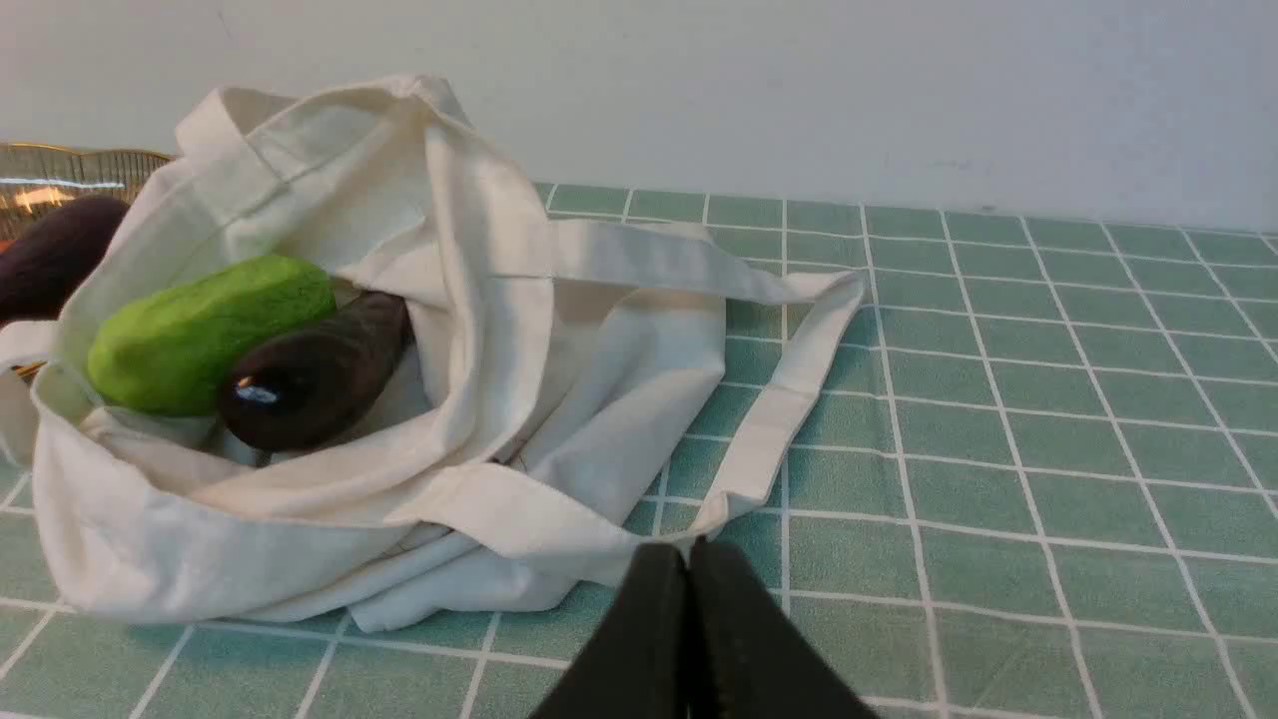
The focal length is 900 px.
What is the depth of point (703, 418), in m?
0.387
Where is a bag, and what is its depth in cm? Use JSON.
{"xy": [479, 330], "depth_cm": 32.6}
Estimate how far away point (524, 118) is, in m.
0.533
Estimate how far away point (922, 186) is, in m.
0.551
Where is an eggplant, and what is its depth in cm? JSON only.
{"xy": [315, 372], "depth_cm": 31.5}
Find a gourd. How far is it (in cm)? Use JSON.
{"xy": [205, 330], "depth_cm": 31.9}
